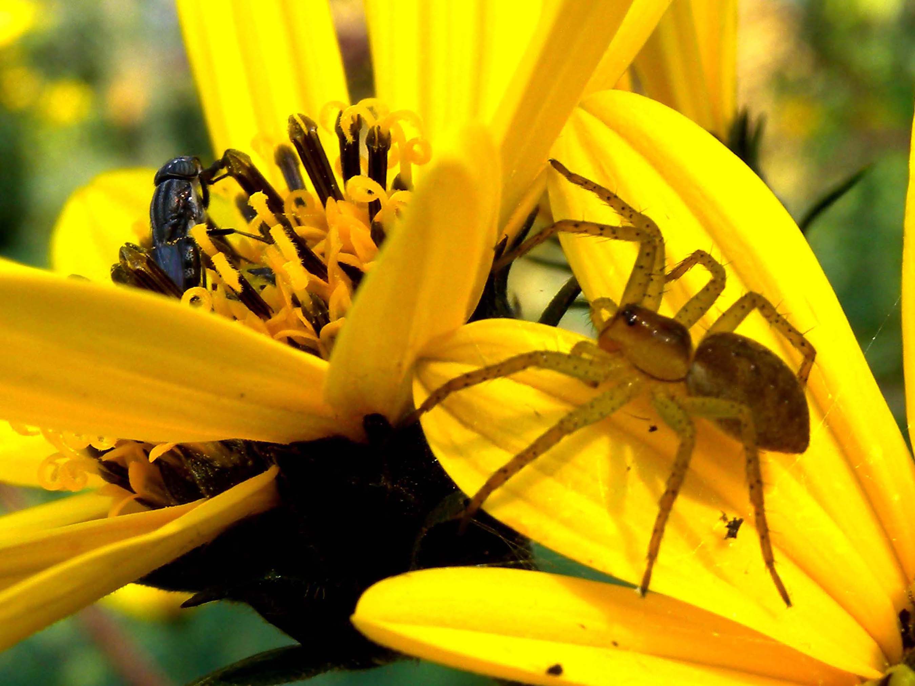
Input: How wide should I open the fingers to get around the yellow petal at (627, 496)? Use inches.
Output: 0.3 in
Input: the brown spider, width
Use inches.
Output: 0.7 in
Input: What is the true length of the yellow petal at (627, 496), not its size in pixels?
[1] 0.4 in
[2] 0.9 in
Output: 2
